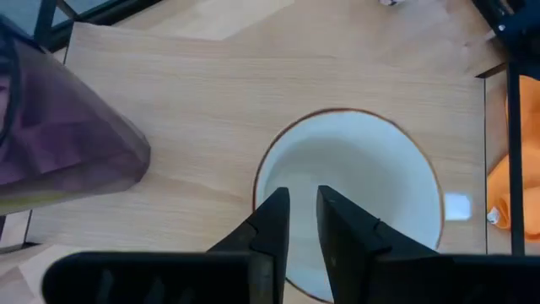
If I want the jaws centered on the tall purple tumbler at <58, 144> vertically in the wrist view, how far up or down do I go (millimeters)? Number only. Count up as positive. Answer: 21
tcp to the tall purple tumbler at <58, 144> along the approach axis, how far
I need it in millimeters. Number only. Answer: 10
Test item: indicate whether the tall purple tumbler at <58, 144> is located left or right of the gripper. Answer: left
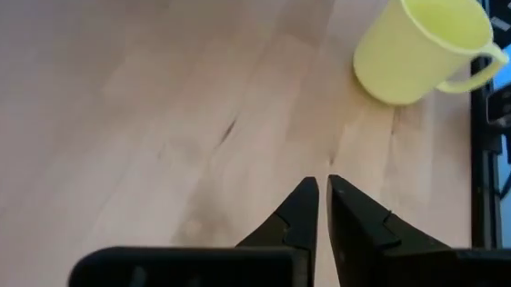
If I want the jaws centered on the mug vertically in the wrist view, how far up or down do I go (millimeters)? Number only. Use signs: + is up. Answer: 53
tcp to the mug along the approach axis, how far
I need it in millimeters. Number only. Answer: 137
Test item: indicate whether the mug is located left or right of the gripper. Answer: right
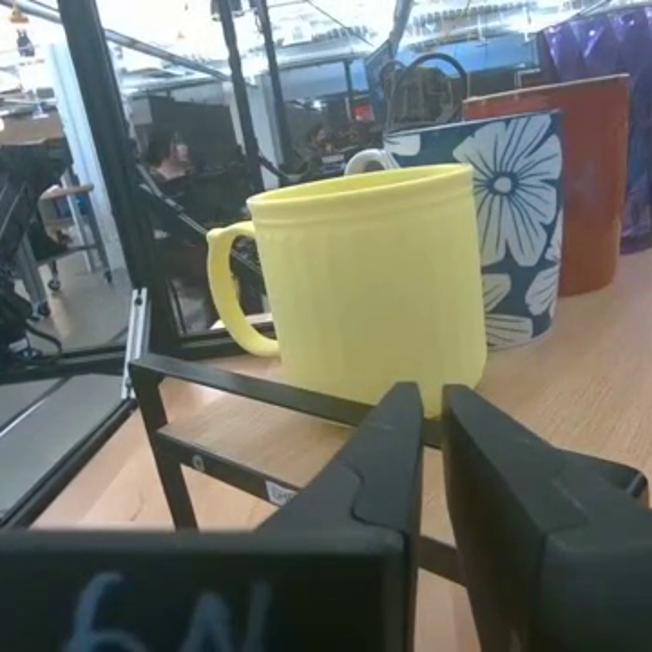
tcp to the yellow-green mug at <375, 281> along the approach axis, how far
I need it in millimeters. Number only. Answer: 95
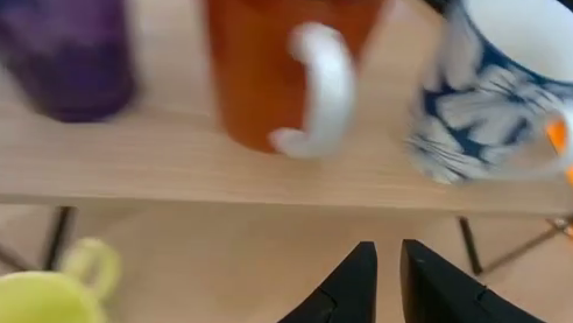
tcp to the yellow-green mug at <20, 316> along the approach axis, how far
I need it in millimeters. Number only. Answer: 89
